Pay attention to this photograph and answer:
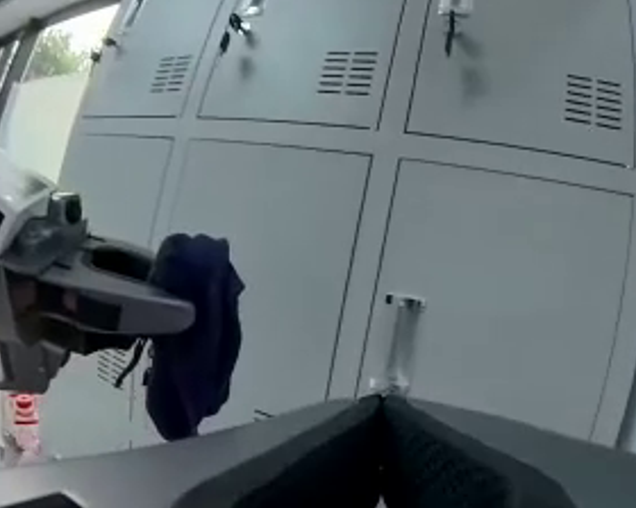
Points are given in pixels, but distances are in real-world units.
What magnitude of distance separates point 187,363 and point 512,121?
0.388 meters

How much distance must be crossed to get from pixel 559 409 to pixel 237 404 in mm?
379

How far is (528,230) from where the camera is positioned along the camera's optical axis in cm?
31.0

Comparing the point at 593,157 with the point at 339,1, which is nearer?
the point at 593,157

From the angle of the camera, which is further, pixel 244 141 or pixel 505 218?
pixel 244 141

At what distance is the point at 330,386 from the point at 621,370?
0.322 metres

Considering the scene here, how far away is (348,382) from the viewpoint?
1.228ft

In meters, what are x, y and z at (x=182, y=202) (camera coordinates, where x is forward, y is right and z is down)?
(0.470, -0.188, -0.068)

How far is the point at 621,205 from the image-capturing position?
0.272 metres

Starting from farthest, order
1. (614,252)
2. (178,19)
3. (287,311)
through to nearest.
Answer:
(178,19) → (287,311) → (614,252)

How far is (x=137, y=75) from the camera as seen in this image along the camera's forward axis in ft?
1.750

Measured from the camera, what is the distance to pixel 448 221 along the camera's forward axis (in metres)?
0.342

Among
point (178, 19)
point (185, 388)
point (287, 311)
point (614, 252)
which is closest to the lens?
point (185, 388)

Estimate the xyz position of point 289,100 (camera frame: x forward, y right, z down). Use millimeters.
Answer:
(420, -41, -195)

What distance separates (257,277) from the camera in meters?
0.420

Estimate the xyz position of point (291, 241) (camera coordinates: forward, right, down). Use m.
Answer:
(0.406, -0.031, -0.014)

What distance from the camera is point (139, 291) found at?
8.78 inches

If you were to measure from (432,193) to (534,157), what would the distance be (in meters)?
0.120

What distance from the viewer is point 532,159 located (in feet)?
1.018

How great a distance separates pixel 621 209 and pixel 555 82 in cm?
16.4

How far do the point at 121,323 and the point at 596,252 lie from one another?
0.422 meters

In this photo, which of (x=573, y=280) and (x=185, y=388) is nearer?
(x=185, y=388)

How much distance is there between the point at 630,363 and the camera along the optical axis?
261 mm
